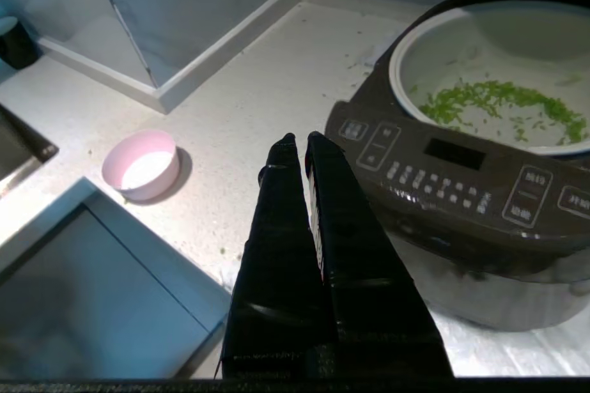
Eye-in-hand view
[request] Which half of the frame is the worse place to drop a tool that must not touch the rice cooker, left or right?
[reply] right
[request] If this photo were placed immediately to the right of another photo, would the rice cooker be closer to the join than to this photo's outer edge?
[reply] no
